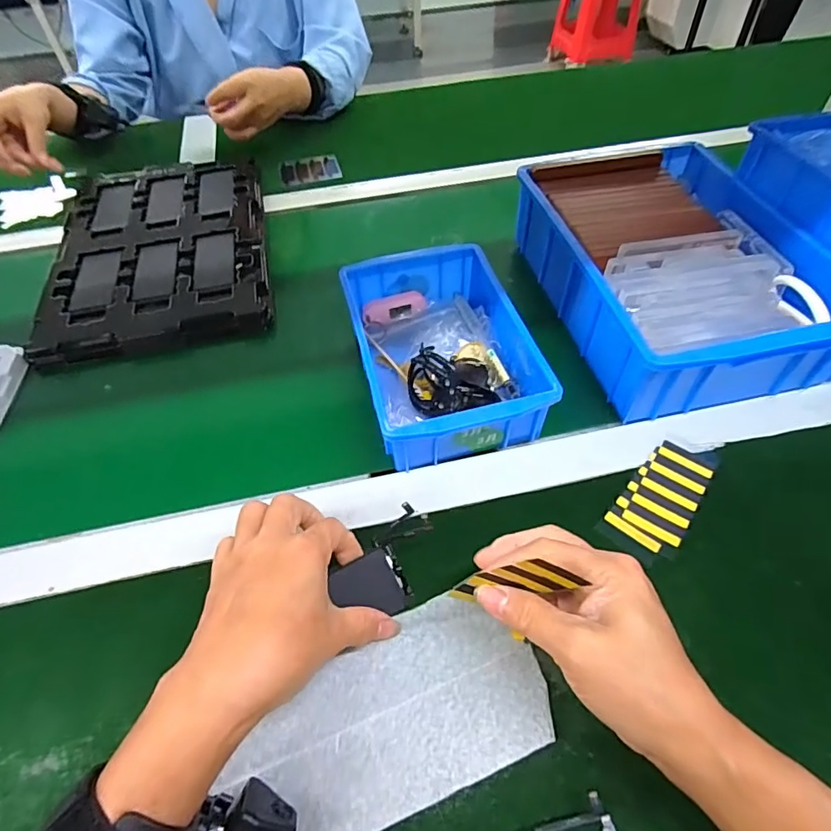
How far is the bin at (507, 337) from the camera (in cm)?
44.4
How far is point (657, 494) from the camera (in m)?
0.377
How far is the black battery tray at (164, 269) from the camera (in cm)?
59.1
